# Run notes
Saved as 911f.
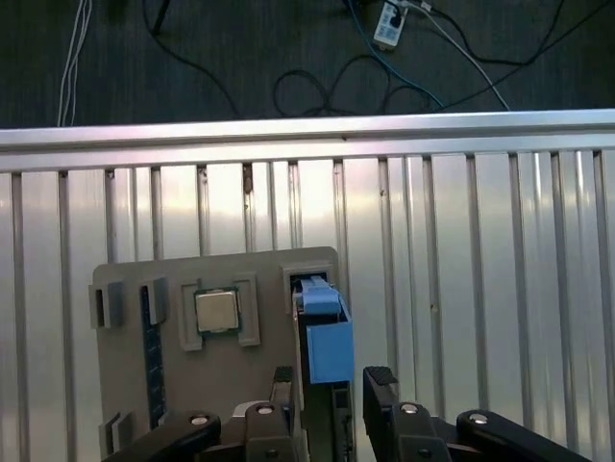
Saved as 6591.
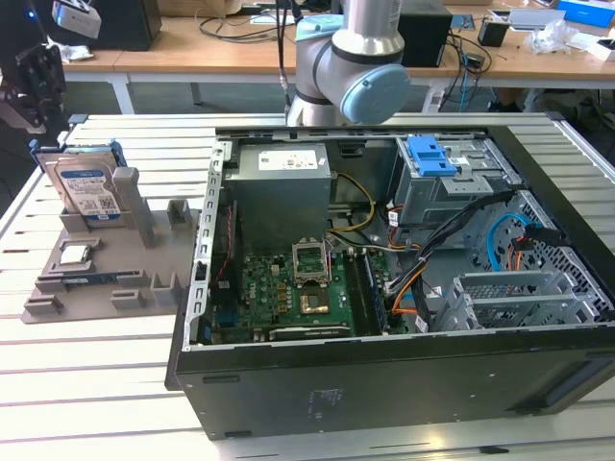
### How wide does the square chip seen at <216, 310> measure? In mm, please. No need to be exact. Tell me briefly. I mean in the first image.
Close to 33 millimeters.

